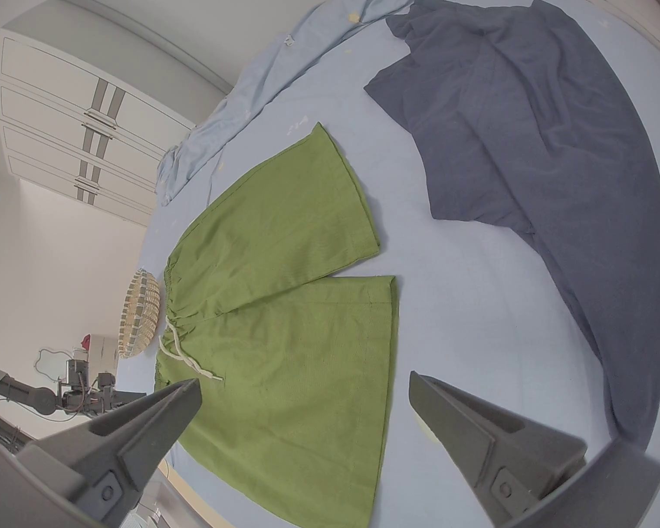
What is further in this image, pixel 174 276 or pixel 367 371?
pixel 174 276

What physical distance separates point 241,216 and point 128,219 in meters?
2.424

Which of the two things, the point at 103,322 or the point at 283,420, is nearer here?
the point at 283,420

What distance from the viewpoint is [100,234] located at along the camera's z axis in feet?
6.052

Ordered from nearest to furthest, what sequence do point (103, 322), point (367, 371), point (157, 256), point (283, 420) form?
point (367, 371) → point (283, 420) → point (157, 256) → point (103, 322)

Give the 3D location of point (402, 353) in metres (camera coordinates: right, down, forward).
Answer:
(0.062, 0.073, 0.176)

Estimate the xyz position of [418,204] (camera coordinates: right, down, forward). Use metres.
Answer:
(0.086, -0.057, 0.210)

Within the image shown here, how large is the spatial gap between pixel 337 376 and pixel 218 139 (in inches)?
30.55

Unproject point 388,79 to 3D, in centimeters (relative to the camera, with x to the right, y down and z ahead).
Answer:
(9.5, -27.3, 27.8)

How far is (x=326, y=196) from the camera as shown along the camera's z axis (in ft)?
0.905

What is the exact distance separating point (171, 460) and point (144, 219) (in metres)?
2.378

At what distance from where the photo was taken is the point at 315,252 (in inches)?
9.20

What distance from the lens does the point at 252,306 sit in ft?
0.936

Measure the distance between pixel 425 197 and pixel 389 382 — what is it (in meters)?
0.170

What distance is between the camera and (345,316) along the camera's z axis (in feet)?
0.696

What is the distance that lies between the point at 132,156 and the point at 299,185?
168.9 centimetres

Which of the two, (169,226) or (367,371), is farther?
(169,226)

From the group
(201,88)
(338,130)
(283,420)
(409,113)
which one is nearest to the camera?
(283,420)

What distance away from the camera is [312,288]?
23.9cm

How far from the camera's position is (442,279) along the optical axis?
7.02 inches

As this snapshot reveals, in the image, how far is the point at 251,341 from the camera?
0.886ft

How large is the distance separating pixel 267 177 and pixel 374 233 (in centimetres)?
24.4

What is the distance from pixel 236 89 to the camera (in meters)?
0.620
